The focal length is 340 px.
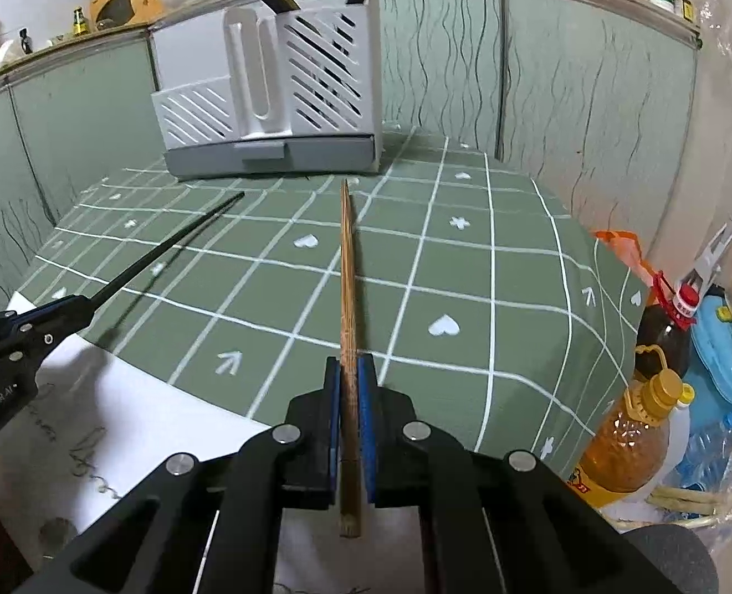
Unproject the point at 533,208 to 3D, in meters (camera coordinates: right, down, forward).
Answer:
(0.137, -0.070, 0.248)

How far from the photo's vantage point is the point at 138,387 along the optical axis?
141mm

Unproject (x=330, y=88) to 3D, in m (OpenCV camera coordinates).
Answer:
(-0.029, -0.185, 0.261)

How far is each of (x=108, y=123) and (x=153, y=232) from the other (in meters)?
0.711

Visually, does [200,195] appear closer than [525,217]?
No

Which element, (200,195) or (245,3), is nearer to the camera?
(200,195)

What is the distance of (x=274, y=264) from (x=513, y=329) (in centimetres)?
14.6

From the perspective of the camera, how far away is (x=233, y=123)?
0.288 metres

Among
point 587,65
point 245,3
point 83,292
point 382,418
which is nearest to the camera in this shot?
point 382,418

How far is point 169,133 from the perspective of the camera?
29.7 centimetres

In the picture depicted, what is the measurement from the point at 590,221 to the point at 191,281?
2.490 feet

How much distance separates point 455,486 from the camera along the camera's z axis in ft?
0.206

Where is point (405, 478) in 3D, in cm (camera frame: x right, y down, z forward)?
(1.0, 4.1, 7.0)

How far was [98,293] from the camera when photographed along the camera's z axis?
0.515 feet

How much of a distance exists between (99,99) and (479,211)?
0.915 m

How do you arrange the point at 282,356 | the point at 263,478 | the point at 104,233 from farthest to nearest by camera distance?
the point at 104,233
the point at 282,356
the point at 263,478

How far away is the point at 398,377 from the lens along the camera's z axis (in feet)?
0.485

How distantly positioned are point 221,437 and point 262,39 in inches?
12.09

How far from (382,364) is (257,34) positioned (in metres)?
0.290

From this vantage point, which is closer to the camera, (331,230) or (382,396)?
(382,396)

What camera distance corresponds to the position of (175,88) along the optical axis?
25.9 centimetres

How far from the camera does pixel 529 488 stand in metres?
0.060

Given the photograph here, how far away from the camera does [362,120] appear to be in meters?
0.278
